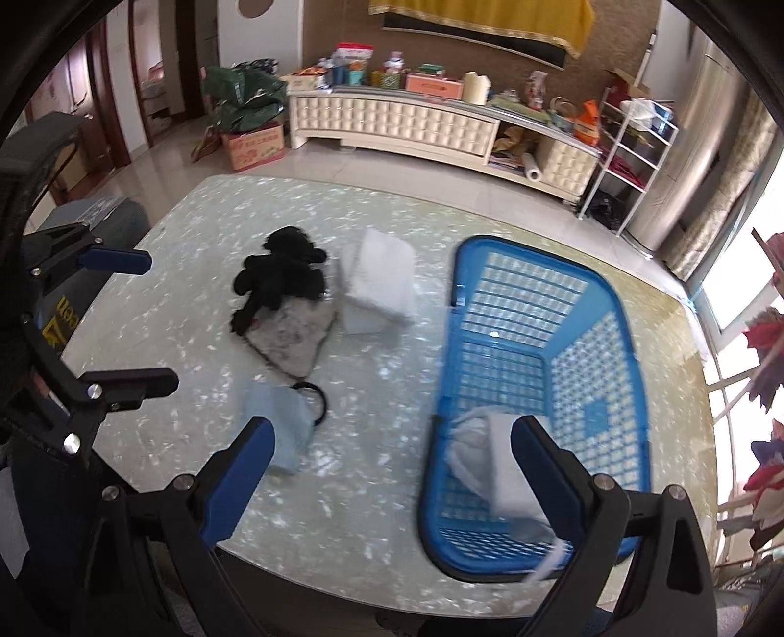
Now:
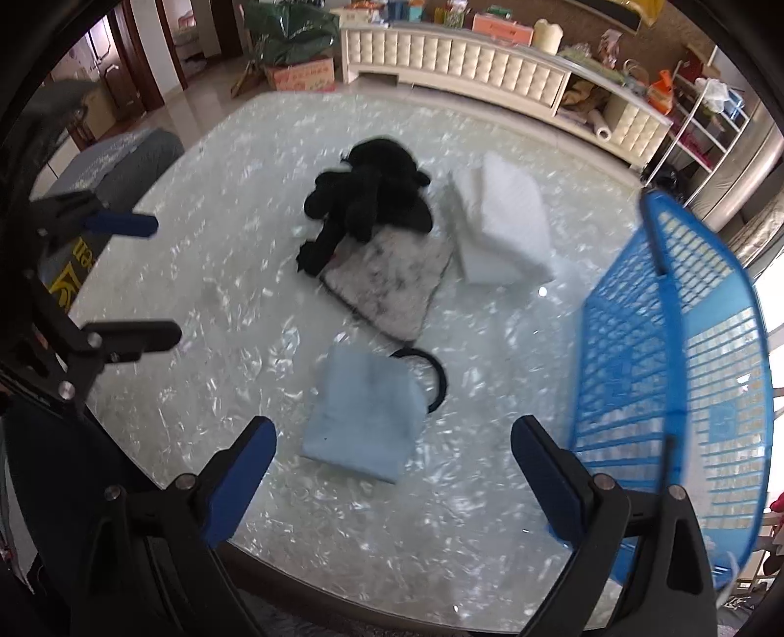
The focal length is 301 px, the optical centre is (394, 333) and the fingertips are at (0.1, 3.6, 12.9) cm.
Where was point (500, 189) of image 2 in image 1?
[371, 259]
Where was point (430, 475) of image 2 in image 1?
[319, 471]
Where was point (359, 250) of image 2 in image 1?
[272, 315]
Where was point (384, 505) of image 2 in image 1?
[289, 493]
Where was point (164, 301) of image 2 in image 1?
[139, 353]
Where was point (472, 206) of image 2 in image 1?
[347, 276]
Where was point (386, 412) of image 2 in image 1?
[284, 425]
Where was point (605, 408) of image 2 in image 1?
[464, 418]
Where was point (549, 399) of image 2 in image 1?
[414, 415]
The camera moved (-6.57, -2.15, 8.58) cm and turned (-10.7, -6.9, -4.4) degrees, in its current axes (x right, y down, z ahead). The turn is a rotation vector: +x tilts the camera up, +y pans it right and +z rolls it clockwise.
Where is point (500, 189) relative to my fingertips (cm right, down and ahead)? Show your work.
Same point in image 1: (371, 259)
Lens distortion: too large to triangulate
Estimated depth ≈ 21.0 cm
Right of the camera ≈ 8.5 cm
Down from the camera ≈ -11.6 cm
Offset = (right, down, depth) - fingertips = (8.5, -11.6, 21.0) - (0.1, 3.6, 12.9) = (8.4, -15.2, 8.1) cm
Between the fingers? no
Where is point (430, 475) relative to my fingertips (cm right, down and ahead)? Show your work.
Same point in image 1: (319, 471)
Lens distortion: too large to triangulate
Estimated depth ≈ 17.8 cm
Right of the camera ≈ 2.3 cm
Down from the camera ≈ 9.2 cm
Offset = (right, down, depth) - fingertips = (2.3, 9.2, 17.8) - (0.1, 3.6, 12.9) = (2.2, 5.6, 4.9) cm
Between the fingers? no
